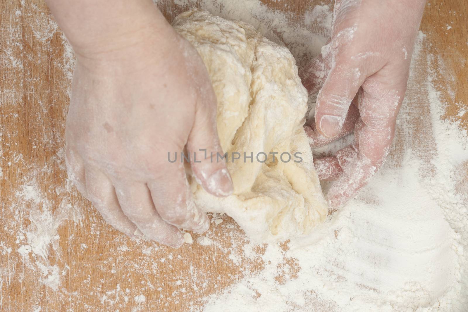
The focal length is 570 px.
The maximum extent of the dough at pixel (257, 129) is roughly 175mm.
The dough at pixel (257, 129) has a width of 102mm.
